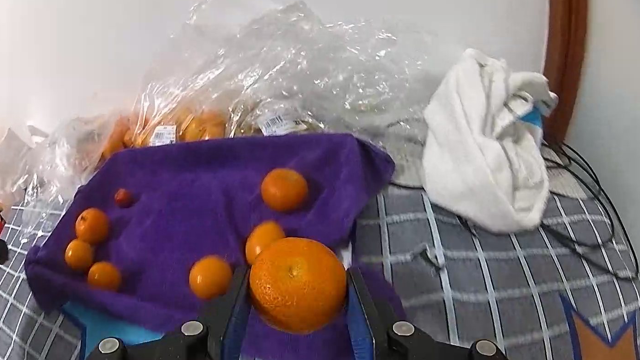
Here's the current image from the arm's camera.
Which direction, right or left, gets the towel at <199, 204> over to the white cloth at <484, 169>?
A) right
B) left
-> A)
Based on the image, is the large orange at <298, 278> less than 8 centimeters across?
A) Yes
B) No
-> A)
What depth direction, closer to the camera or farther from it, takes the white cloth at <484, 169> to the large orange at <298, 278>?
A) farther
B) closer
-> B)
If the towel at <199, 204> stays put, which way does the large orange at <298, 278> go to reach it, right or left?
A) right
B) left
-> B)
